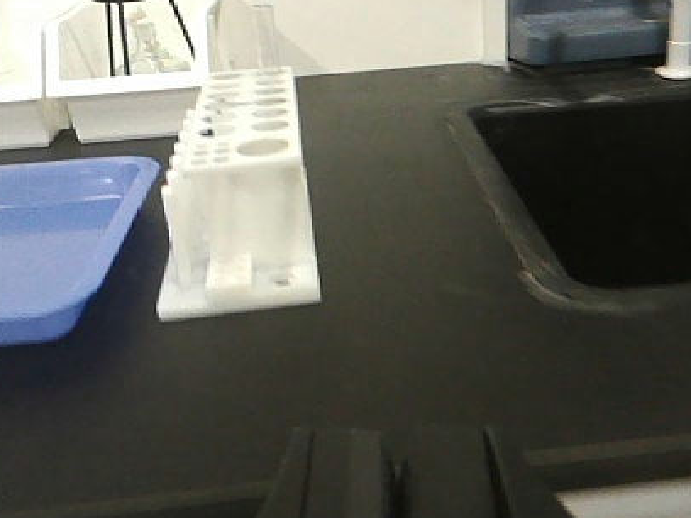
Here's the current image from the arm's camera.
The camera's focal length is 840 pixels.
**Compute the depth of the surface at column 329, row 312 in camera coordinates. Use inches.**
20.1 in

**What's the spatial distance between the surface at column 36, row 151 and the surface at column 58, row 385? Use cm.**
44.4 cm

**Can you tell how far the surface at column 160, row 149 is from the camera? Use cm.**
83.0 cm

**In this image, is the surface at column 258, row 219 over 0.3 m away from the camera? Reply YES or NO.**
YES

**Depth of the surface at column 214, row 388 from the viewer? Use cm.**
44.8 cm

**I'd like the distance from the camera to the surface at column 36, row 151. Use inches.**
33.4 in

